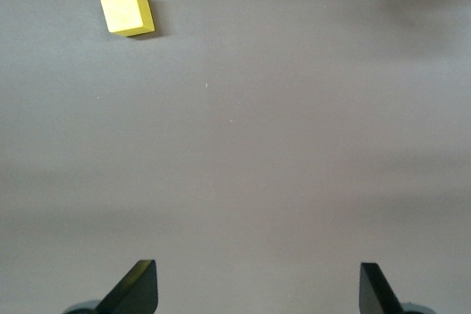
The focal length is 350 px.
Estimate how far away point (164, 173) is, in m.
0.57
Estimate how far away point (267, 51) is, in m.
0.53
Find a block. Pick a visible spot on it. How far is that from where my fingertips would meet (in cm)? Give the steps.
Where the fingertips would meet: at (261, 271), depth ≈ 16.4 cm
Block: at (126, 9), depth ≈ 47.0 cm
Ahead = object depth - fingertip depth = 47.0 - 16.4 = 30.6 cm
Right of the fingertips ≈ -20.6 cm
Down from the fingertips ≈ -24.6 cm
Distance = √(ahead² + right² + down²) = √(30.6² + (-20.6)² + (-24.6)²) = 44.3 cm
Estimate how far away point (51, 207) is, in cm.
58.1
